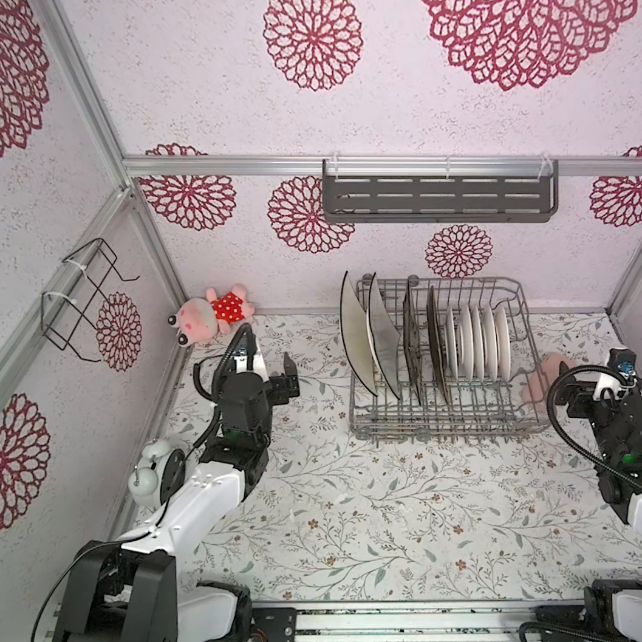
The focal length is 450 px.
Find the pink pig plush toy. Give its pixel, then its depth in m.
(198, 321), 1.121 m
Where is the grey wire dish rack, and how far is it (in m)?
(423, 368), 1.097 m
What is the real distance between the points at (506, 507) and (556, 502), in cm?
10.1
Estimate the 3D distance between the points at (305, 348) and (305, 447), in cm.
28.2
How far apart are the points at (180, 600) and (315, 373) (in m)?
0.618
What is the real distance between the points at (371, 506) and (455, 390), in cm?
34.2
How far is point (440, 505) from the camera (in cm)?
89.6
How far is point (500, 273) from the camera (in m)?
1.198
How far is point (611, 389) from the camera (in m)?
0.717
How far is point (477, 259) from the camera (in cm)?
117.2
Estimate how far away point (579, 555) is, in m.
0.837
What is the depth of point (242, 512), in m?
0.885
